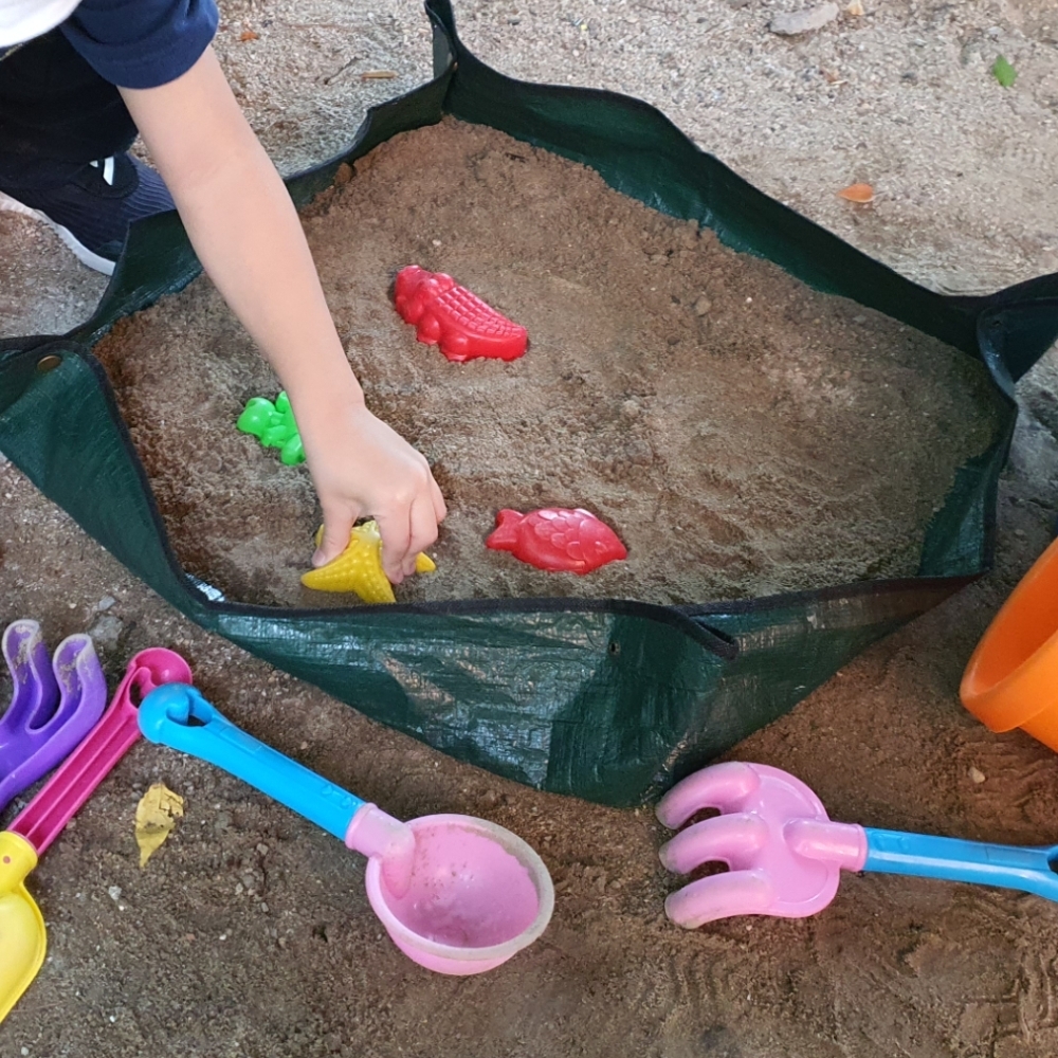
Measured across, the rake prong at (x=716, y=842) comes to 0.8 in.
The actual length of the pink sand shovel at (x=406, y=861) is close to 7.7 in.
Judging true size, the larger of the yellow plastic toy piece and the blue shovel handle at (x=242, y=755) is the blue shovel handle.
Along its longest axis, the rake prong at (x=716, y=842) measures 1.9 in.
